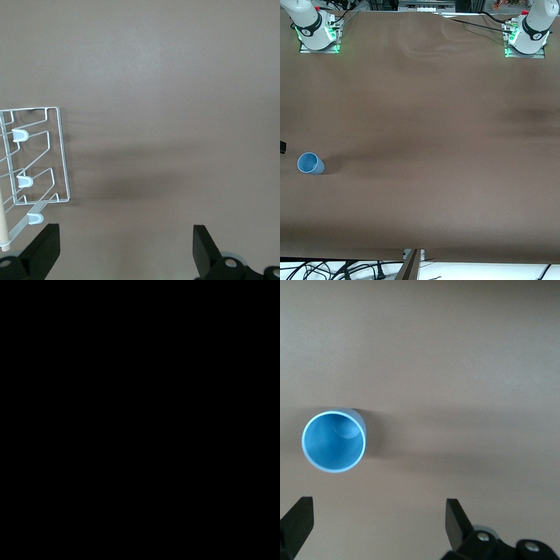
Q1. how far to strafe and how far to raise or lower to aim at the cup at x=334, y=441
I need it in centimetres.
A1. 8.6 cm left / 0.4 cm up

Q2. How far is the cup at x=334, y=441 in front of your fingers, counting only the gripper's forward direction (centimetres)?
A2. 20.0 cm

